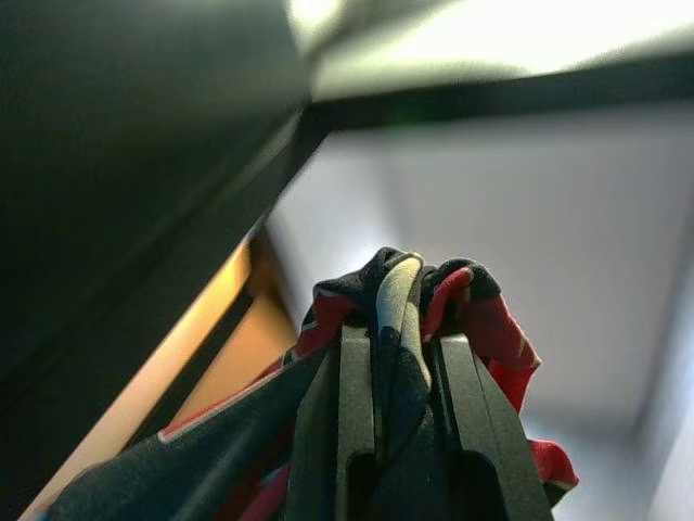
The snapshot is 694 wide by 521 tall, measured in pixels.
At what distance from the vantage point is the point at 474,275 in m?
0.106

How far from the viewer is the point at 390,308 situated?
0.295ft

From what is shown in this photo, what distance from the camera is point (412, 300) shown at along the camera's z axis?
0.310 ft

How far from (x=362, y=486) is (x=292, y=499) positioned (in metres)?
0.011

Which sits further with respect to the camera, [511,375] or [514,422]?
[511,375]

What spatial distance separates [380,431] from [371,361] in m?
0.014

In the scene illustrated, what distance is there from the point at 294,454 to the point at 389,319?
0.030 meters

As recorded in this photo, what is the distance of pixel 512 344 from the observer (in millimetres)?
106

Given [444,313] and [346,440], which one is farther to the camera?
[444,313]

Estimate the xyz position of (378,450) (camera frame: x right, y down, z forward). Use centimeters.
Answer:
(0.5, 3.1, 7.0)

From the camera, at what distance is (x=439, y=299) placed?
0.097 m

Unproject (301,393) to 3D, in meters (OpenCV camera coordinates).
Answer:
(-0.009, 0.029, 0.091)

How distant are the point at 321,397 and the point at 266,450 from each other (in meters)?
0.021

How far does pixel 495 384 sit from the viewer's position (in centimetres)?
8.0

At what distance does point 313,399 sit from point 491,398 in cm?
3.1

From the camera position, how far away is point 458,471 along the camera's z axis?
6.8cm

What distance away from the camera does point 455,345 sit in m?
0.086

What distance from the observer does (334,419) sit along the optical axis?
0.075m

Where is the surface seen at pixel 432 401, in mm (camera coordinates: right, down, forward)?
(15, 25, 77)

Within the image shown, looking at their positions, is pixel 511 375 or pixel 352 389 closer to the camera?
pixel 352 389
